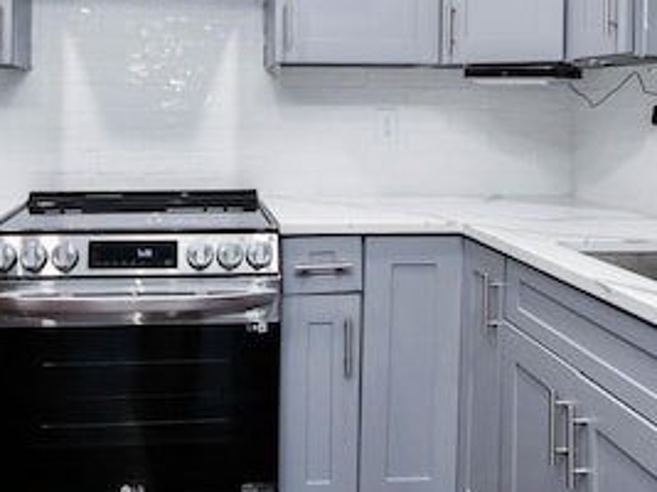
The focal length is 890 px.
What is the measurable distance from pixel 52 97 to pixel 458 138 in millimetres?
1427

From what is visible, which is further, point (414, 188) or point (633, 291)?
point (414, 188)

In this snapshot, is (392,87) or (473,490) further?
(392,87)

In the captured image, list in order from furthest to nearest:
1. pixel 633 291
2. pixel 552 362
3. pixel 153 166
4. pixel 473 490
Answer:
pixel 153 166
pixel 473 490
pixel 552 362
pixel 633 291

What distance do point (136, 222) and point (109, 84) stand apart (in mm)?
759

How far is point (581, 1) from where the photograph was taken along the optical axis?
2546mm

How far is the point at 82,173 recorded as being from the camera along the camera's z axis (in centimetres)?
299

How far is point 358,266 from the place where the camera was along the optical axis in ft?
8.30

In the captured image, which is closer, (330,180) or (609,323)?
(609,323)

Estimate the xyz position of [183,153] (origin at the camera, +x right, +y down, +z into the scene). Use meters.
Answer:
(-0.51, -0.32, 3.06)

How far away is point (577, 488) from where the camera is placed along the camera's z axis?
1822 mm

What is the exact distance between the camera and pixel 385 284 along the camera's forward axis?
255 centimetres

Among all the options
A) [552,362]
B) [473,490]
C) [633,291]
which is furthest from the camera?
[473,490]

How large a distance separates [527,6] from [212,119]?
3.60 feet

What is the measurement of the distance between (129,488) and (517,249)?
1.19 meters

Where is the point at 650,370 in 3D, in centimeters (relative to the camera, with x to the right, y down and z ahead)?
(53, 20, 153)

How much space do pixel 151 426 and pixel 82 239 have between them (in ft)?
1.74

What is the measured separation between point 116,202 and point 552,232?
1.36 metres

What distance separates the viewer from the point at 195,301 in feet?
7.72

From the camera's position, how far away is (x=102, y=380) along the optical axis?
2328 mm

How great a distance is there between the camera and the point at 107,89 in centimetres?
299

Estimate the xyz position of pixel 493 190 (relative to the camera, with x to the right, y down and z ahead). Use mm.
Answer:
(588, -202, 3275)

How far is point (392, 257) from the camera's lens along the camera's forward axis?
2.54 meters
